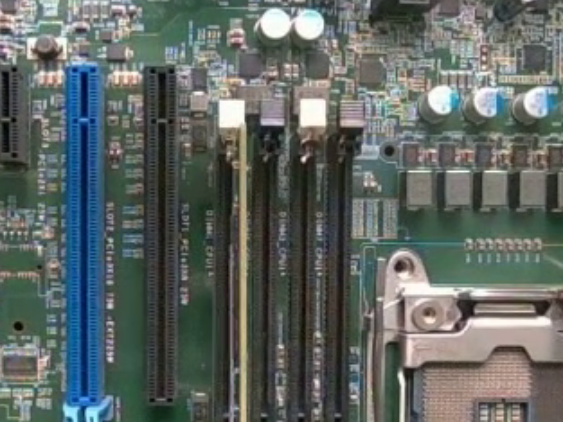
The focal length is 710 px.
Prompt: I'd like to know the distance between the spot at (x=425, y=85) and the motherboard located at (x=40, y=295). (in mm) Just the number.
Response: 121

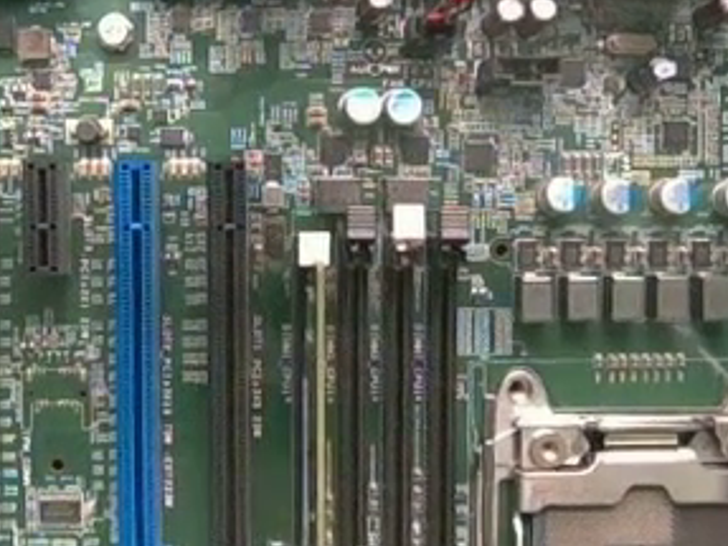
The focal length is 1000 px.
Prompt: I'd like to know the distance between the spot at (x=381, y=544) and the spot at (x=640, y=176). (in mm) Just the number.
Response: 104

